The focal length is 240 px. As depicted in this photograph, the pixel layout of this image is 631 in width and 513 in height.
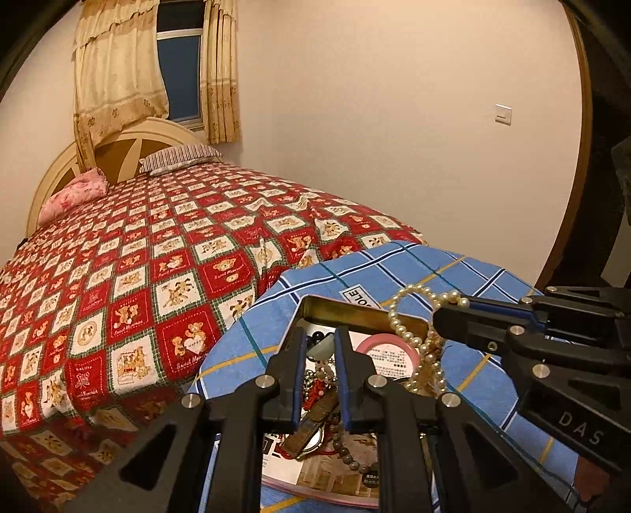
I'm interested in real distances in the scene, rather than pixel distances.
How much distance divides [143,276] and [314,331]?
0.344m

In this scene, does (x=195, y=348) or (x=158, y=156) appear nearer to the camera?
(x=195, y=348)

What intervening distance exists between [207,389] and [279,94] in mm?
2466

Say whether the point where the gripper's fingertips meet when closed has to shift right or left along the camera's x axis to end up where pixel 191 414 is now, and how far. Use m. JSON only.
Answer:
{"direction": "left", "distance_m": 0.038}

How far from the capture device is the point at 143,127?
1.290 metres

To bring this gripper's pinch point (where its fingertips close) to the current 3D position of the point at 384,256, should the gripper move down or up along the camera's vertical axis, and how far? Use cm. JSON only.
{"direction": "up", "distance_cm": 6.3}

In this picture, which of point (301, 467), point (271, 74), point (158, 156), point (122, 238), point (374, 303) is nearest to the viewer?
point (301, 467)

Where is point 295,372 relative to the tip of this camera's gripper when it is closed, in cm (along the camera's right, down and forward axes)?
(-0.8, 0.3, -4.5)

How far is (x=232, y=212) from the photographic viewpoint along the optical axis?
66.1 centimetres

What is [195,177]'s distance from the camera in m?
1.140

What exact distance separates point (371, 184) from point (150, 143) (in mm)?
1768

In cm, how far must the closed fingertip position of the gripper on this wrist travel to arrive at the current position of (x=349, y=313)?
15.2

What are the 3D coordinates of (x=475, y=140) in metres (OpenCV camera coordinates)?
(0.813, -0.683, 0.922)

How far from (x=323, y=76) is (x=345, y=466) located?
2.092 meters

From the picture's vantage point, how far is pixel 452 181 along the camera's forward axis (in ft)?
3.704

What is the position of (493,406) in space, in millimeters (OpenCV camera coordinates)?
(203, 155, 192)

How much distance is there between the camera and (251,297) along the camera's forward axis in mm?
361

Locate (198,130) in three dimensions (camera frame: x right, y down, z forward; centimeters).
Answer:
(-103.5, -123.1, 164.9)

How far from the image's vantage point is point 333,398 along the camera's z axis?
18.8 cm

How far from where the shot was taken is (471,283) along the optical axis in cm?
36.3

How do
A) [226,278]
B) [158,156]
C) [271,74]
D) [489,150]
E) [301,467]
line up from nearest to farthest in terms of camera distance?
[301,467]
[226,278]
[489,150]
[158,156]
[271,74]

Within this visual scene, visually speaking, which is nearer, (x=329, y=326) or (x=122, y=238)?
(x=329, y=326)

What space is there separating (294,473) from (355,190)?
5.781 feet

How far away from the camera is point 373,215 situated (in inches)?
25.32

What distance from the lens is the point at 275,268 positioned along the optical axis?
1.332 ft

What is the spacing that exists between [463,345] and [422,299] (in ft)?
0.316

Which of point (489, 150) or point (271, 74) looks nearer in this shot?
point (489, 150)
